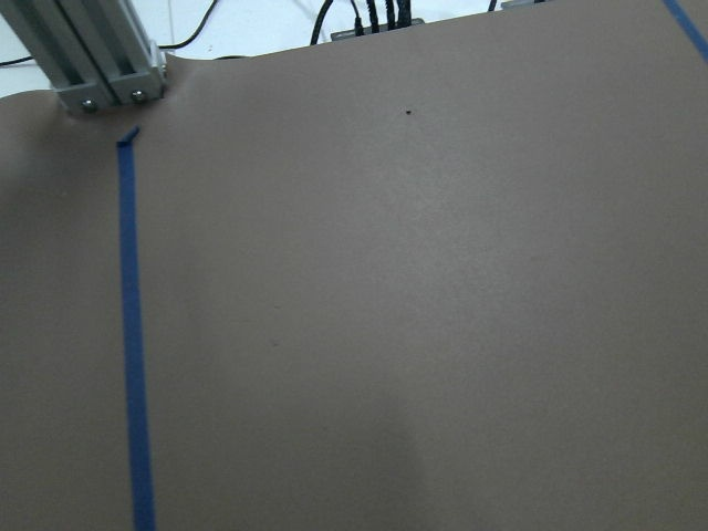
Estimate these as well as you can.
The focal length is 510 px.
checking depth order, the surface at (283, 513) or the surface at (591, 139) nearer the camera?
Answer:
surface at (283, 513)
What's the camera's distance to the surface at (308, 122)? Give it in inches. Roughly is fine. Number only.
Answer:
13
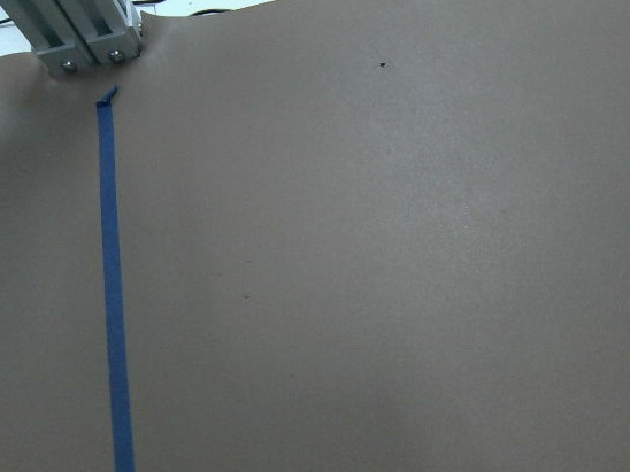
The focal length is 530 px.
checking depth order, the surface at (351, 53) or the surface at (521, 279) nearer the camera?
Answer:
surface at (521, 279)
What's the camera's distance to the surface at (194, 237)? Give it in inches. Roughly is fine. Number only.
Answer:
12
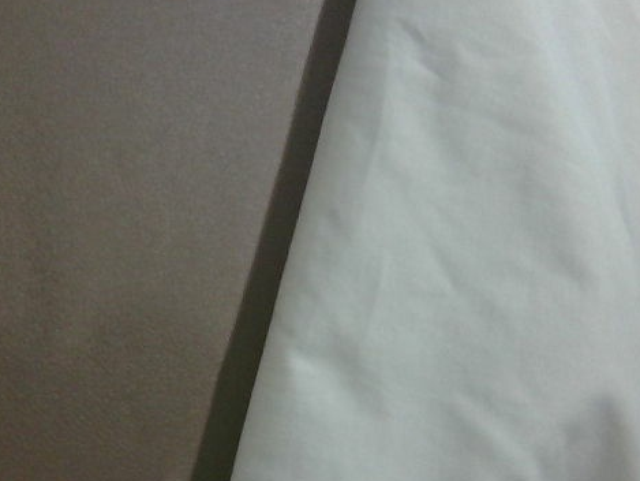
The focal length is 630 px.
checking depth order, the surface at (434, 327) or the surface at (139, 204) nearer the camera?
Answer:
surface at (139, 204)
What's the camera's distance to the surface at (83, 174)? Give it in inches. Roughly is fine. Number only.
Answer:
6
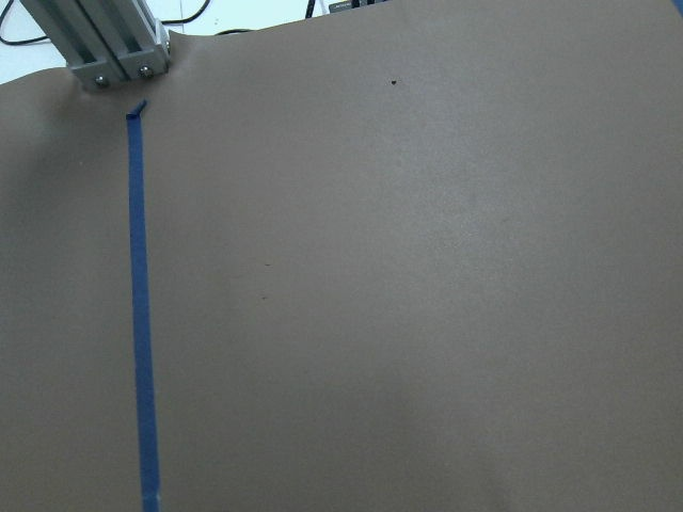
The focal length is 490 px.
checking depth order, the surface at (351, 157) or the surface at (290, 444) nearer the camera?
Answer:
surface at (290, 444)
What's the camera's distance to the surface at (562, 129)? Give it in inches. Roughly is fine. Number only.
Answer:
13
